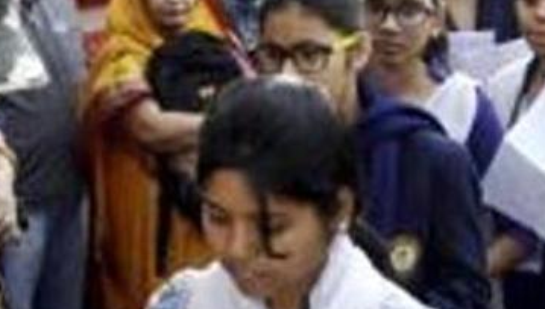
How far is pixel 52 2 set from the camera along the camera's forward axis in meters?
5.17

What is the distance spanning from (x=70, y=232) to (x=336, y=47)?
6.93 ft

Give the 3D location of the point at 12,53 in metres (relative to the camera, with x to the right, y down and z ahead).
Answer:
(-0.33, -0.13, 2.33)

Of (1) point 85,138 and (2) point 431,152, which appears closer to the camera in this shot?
(2) point 431,152

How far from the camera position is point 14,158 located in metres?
4.65

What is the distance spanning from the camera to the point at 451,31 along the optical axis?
15.9 ft

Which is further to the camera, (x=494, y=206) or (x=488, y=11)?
(x=488, y=11)

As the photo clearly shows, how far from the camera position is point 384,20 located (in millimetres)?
3819

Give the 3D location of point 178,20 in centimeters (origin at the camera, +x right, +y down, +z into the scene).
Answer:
(-25, -35, 488)

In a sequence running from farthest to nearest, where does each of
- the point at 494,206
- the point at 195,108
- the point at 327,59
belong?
1. the point at 195,108
2. the point at 494,206
3. the point at 327,59

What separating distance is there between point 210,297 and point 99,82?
254 cm

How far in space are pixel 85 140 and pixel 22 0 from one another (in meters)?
0.42

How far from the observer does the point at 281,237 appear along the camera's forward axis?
2314mm

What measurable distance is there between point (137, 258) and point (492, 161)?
126 cm

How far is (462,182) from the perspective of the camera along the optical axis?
133 inches

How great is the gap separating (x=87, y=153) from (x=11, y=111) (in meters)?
0.26

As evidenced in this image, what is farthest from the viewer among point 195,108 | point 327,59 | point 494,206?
point 195,108

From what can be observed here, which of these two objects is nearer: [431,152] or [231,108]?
[231,108]

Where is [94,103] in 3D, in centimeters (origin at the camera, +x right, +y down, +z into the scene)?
(-47, -13, 489)

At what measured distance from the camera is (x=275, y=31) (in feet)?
11.0

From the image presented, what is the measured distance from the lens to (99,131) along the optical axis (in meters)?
4.91

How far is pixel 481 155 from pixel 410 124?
23.7 inches

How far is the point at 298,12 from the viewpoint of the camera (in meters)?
3.33
